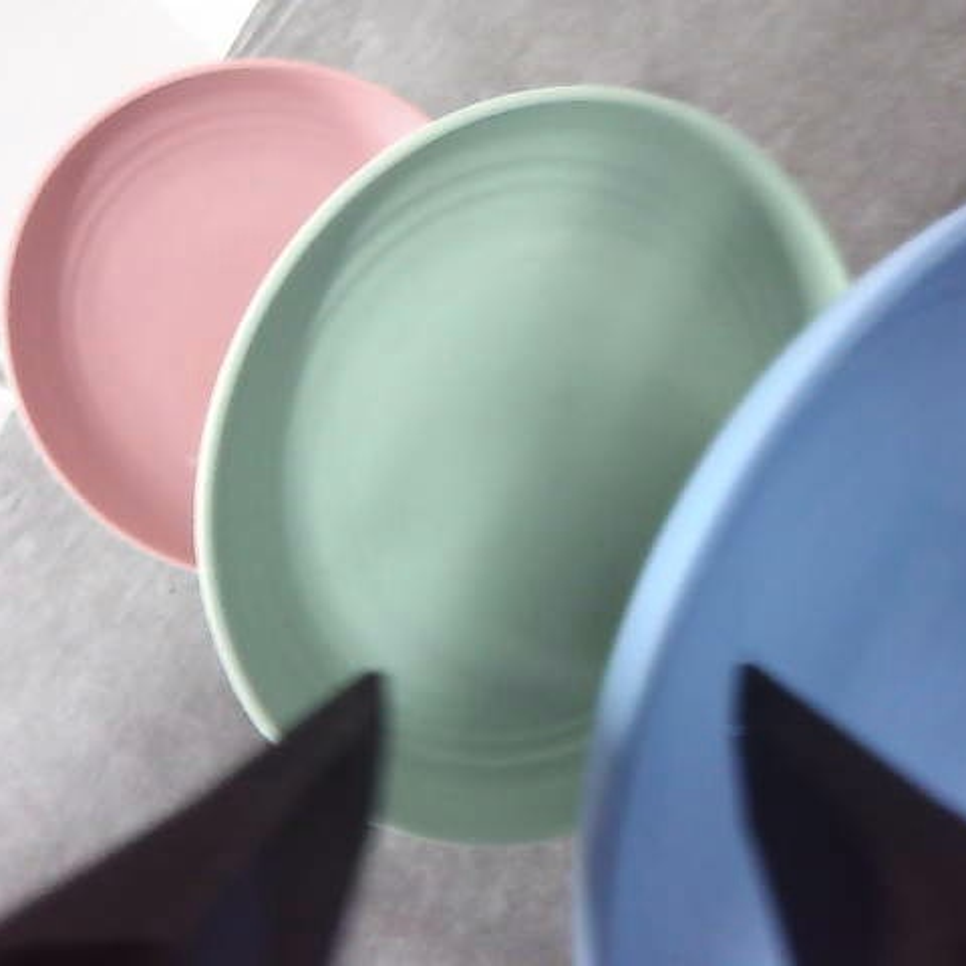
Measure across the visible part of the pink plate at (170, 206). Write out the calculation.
True size ≈ 16.9 cm
Opposite edges: (61, 478), (279, 63)
Size in pixels = sqrt((279 - 61)^2 + (478 - 63)^2) = 469 px
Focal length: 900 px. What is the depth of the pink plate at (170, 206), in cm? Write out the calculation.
Depth = focal length * true size / size in pixels = 900 * 16.9 / 469 = 32.4 cm
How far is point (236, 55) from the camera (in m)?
0.75
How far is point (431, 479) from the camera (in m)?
0.24
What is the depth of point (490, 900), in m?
0.33
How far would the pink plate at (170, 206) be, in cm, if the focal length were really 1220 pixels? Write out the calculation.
Depth = focal length * true size / size in pixels = 1220 * 16.9 / 469 = 44.0 cm
